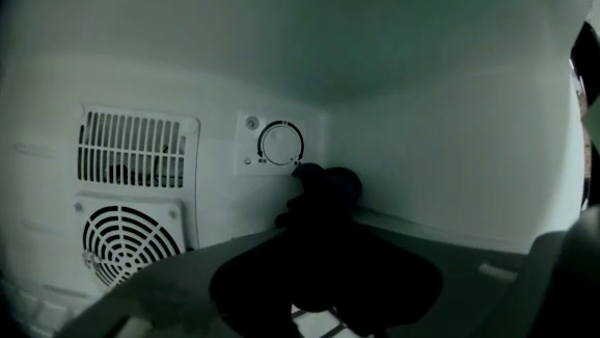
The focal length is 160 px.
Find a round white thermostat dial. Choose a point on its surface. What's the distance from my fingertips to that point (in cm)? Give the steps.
Where the fingertips would meet: at (331, 218), depth ≈ 11.0 cm
Round white thermostat dial: at (282, 146), depth ≈ 13.9 cm
Forward = object depth - fingertip depth = 13.9 - 11.0 = 2.9 cm
Right of the fingertips ≈ -4.2 cm
Down from the fingertips ≈ -5.4 cm
Total distance = sqrt(forward^2 + right^2 + down^2) = sqrt(2.9^2 + (-4.2)^2 + (-5.4)^2) = 7.4 cm
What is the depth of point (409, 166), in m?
0.101
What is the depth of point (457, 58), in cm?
6.4
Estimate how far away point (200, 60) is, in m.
0.082
